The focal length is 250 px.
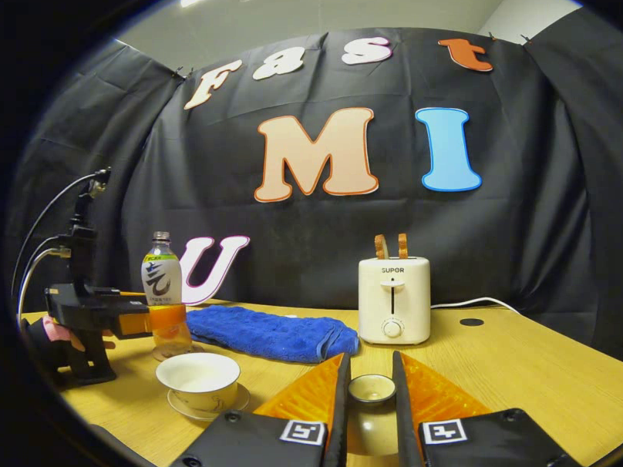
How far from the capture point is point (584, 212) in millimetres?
348

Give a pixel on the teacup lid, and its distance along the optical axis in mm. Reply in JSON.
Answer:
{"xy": [372, 388], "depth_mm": 103}

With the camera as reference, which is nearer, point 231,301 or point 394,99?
point 394,99

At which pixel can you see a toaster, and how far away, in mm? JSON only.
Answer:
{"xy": [394, 300], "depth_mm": 379}

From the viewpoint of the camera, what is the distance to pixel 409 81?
64.3 cm

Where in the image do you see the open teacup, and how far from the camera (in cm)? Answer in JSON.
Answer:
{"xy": [198, 379], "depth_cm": 20.3}

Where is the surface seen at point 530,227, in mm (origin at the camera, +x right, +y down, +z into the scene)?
(561, -29, 459)

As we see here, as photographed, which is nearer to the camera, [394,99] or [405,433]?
[405,433]

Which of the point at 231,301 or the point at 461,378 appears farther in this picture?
the point at 231,301

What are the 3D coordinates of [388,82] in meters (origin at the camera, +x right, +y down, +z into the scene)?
(0.219, -0.593, 0.668)

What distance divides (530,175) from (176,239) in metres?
1.211

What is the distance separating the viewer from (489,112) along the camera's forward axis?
0.531 metres

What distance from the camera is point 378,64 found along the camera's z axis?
693 mm

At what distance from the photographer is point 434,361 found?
0.945ft

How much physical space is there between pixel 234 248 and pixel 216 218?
0.149 meters

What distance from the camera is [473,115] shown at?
0.553 m

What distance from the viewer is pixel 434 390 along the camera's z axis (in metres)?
0.079

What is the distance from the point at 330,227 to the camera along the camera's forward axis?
726 mm

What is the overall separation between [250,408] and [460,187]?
69.5 centimetres

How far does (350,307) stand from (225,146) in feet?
2.521
